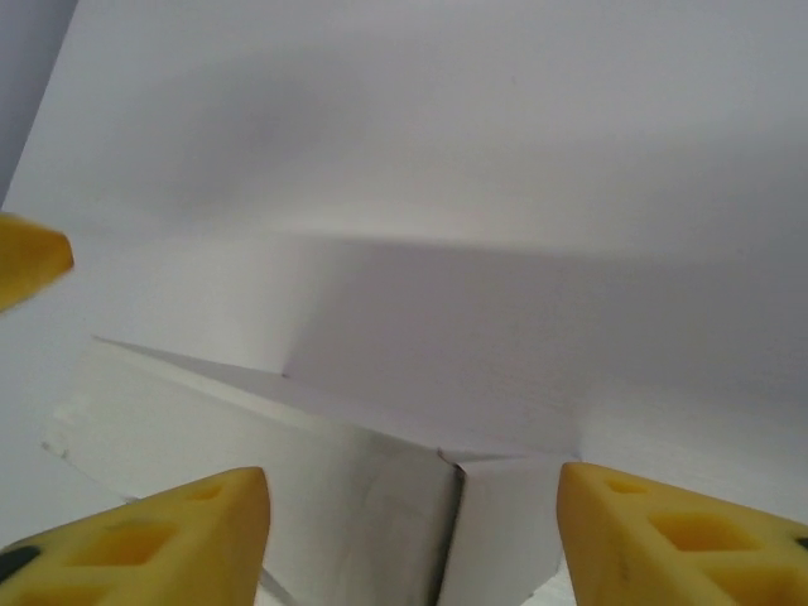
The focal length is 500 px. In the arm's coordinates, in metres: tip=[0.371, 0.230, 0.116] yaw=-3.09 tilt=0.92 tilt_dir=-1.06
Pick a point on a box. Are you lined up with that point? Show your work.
Box: pixel (399, 510)
Spot straight below the gripper: (411, 489)
Error right in the image ~ -0.001 m
Error up in the image ~ -0.003 m
Image right, in the arm's axes = (cos(yaw), sin(yaw)) = (cos(-3.09), sin(-3.09)) = (-0.999, -0.052)
Image up, in the arm's axes = (-sin(yaw), cos(yaw)) = (0.052, -0.999)
Move = error right * image right + error up * image up = -0.001 * (-0.999, -0.052) + (-0.003) * (0.052, -0.999) = (0.001, 0.003) m
Goal = tip + move = (0.371, 0.230) + (0.001, 0.003) = (0.372, 0.233) m
Length of the move = sqrt(0.001**2 + 0.003**2) = 0.003 m
Lined up (within 0.02 m)? 0.003 < 0.02, so yes
